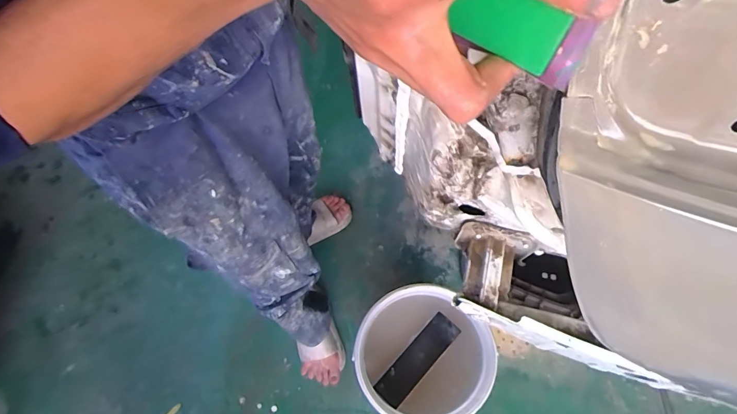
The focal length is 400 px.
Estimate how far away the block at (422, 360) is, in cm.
88.9
